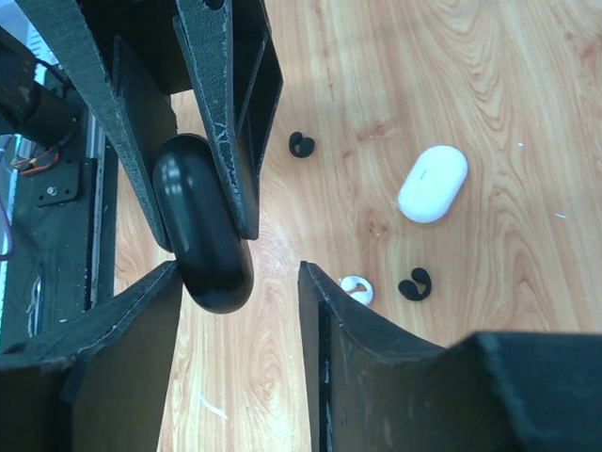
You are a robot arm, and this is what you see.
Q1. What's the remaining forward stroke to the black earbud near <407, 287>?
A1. about 86 mm

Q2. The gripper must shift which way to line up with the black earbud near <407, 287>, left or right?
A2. right

